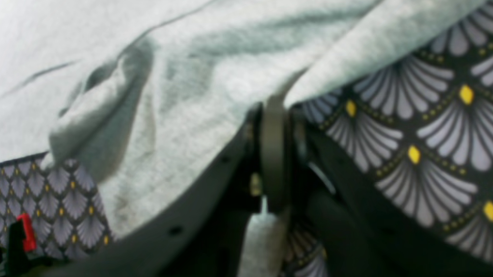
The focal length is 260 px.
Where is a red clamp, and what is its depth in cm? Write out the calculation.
Location: (30, 237)
Edges: (23, 213), (31, 251)
Size in the image = sqrt((31 - 23)^2 + (251 - 213)^2) = 39 px
Physical size ≈ 3.5 cm
Depth = focal length * physical size / size in the image = 260 * 3.5 / 39 = 23.3 cm
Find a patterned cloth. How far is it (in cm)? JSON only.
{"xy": [460, 125], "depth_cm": 8.8}
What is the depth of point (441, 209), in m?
0.09
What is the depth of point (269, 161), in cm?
9.3
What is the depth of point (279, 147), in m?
0.09
